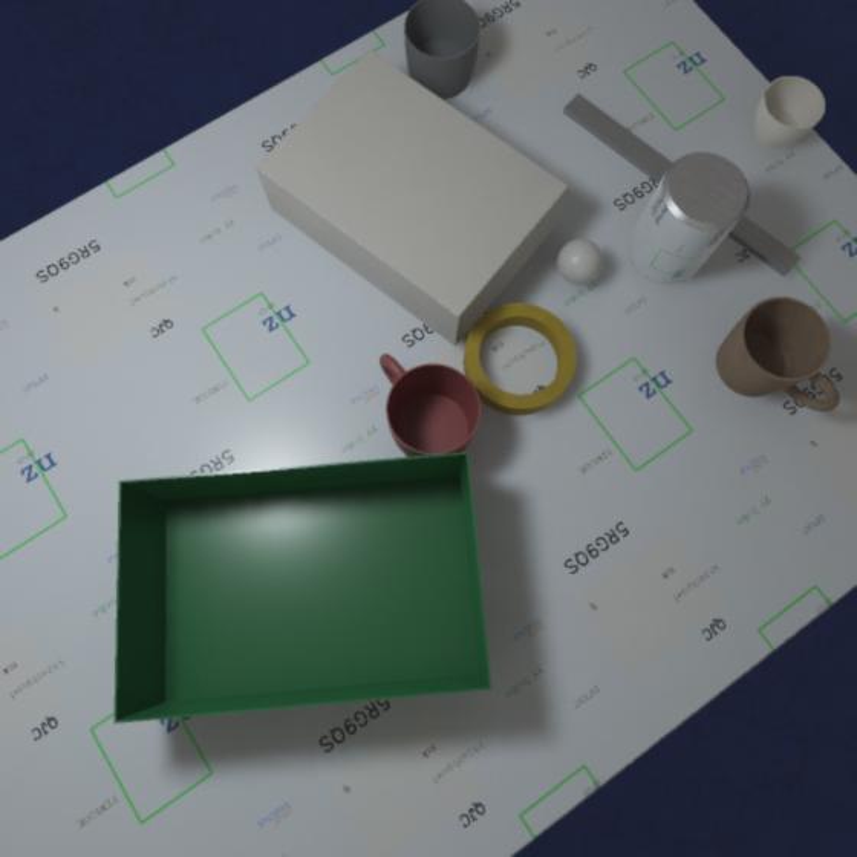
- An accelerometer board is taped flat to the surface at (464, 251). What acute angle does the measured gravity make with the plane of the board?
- roughly 90°
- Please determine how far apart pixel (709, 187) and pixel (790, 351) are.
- roughly 18 cm
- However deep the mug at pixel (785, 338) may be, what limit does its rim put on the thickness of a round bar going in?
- roughly 7 cm
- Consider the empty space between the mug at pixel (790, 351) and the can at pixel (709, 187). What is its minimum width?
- roughly 6 cm
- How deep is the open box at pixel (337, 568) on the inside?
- roughly 10 cm
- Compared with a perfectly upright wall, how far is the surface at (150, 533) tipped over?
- roughly 0°
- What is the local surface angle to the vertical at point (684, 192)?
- roughly 90°
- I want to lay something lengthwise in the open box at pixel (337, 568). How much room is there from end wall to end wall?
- roughly 27 cm
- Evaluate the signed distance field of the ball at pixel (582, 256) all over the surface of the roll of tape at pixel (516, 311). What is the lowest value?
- roughly 4 cm
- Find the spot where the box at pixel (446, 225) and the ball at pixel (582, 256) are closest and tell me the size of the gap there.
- roughly 2 cm
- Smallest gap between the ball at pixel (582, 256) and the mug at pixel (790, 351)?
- roughly 13 cm
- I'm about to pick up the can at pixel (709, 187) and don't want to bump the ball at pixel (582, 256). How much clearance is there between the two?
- roughly 3 cm
